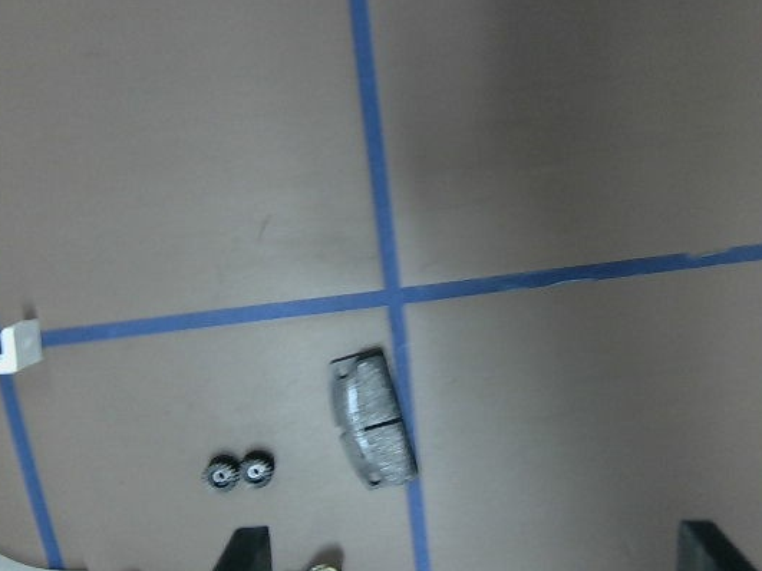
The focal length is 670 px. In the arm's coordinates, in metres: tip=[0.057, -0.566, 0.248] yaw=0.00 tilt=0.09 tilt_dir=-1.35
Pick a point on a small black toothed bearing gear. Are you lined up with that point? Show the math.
Small black toothed bearing gear: pixel (221, 474)
Going straight down, the gripper lands at: (433, 310)
Gap right in the image ~ -0.137 m
Gap up in the image ~ -0.103 m
Image right, in the arm's axes = (cos(yaw), sin(yaw)) = (cos(0.00), sin(0.00)) = (1.000, 0.000)
Image up, in the arm's axes = (-sin(yaw), cos(yaw)) = (0.000, 1.000)
Move = gap right * image right + gap up * image up = -0.137 * (1.000, 0.000) + (-0.103) * (0.000, 1.000) = (-0.137, -0.103) m
Goal = tip + move = (0.057, -0.566) + (-0.137, -0.103) = (-0.080, -0.669) m
Distance to move = sqrt((-0.137)**2 + (-0.103)**2) = 0.171 m
Lined up (within 0.02 m)? 0.171 >= 0.02, so no
